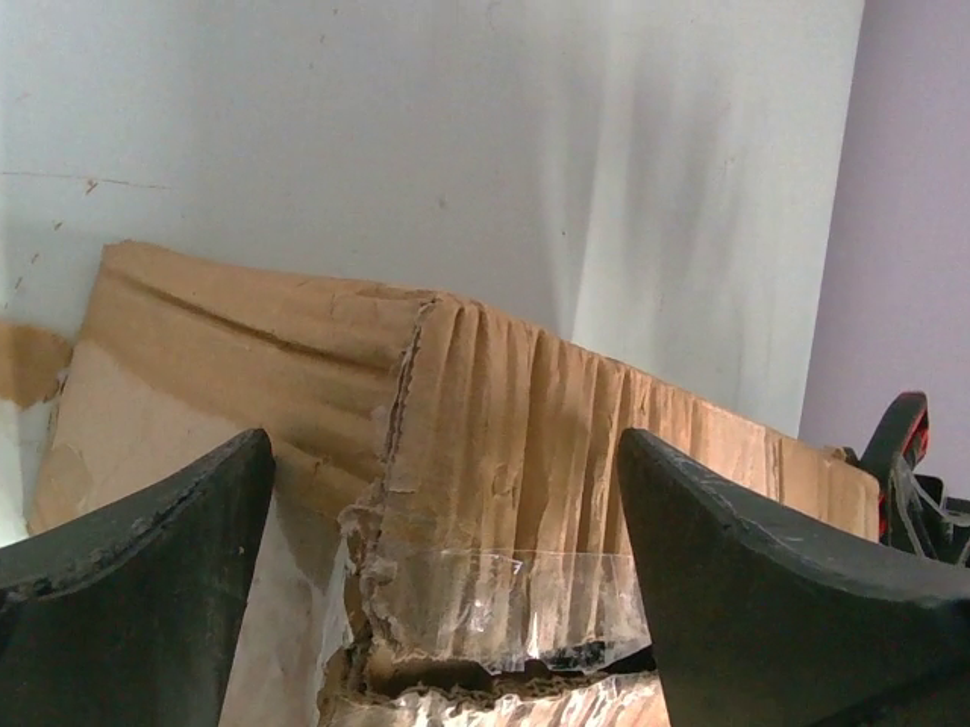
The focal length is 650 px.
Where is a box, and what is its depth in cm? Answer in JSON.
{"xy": [444, 553], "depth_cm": 12.4}
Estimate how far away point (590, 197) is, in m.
0.454
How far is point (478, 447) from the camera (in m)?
0.129
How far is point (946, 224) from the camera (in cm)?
69.7
